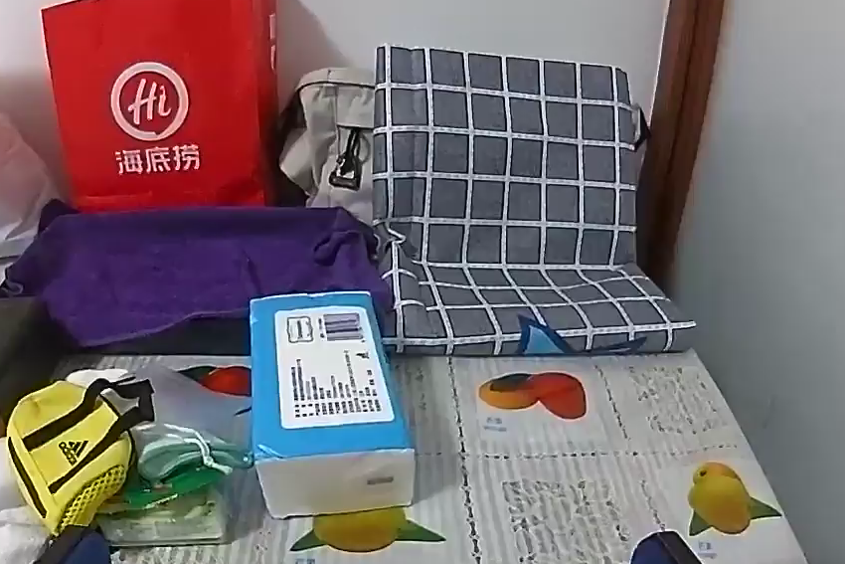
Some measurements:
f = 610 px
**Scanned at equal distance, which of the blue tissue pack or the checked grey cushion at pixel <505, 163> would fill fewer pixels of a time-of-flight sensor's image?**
The blue tissue pack.

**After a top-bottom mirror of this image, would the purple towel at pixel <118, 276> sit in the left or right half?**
Left.

